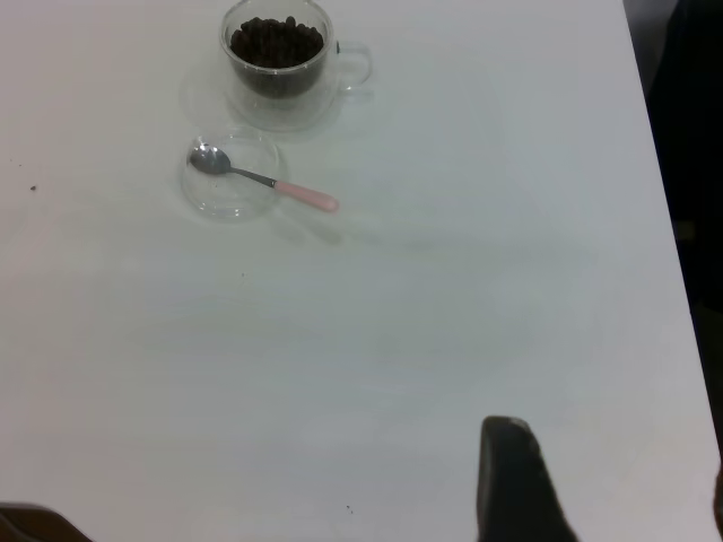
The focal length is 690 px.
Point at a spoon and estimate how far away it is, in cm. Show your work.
Position in the image: (207, 158)
Opposite edges: (190, 151), (331, 211)
Size in pixels = sqrt((331 - 190)^2 + (211 - 151)^2) = 153 px
Physical size: about 12.8 cm
Distance from the camera = focal length * physical size / size in pixels = 690 * 12.8 / 153 = 57.7 cm
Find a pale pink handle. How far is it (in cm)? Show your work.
Position in the image: (314, 198)
Opposite edges: (274, 185), (336, 206)
Size in pixels = sqrt((336 - 274)^2 + (206 - 185)^2) = 65 px
Physical size: about 5.3 cm
Distance from the camera = focal length * physical size / size in pixels = 690 * 5.3 / 65 = 56.3 cm
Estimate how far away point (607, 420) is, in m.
0.474
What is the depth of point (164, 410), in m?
0.462
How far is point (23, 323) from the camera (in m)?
0.486
